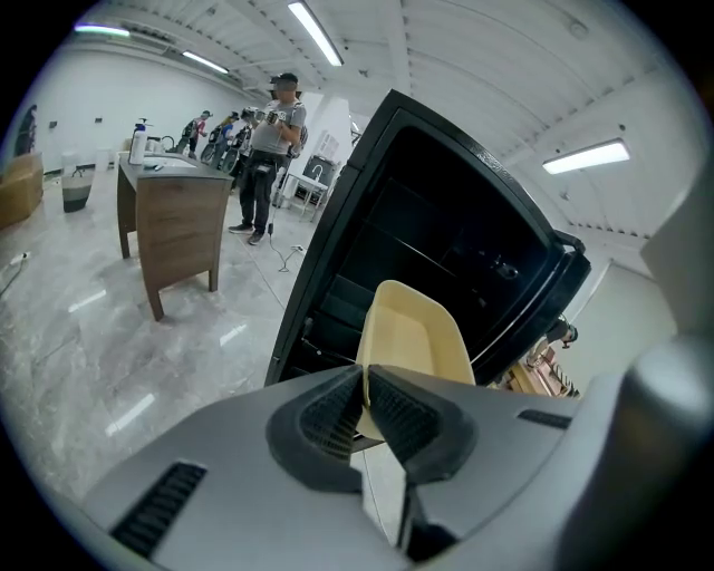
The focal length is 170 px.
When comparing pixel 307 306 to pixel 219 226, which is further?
pixel 219 226

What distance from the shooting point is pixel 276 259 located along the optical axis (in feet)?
5.434

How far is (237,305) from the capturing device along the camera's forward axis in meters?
0.989

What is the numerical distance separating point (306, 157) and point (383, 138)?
3755 mm

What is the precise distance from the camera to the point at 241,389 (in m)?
0.630

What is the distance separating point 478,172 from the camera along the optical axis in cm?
16.5

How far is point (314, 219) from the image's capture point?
3.360m

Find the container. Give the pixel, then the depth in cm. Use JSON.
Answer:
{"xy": [415, 334], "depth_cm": 19.7}

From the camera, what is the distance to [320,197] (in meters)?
3.266

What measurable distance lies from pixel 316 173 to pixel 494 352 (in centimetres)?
379.0

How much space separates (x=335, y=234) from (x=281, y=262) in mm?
1650

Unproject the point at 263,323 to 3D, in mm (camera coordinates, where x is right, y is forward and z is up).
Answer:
(-620, 999, -251)

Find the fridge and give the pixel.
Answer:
(446, 239)

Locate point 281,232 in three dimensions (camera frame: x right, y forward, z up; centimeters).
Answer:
(-111.9, 225.2, 76.9)

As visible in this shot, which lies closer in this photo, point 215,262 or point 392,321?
point 392,321

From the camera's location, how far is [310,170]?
2.942 metres

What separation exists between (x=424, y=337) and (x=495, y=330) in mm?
182

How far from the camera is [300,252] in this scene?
204.5 cm
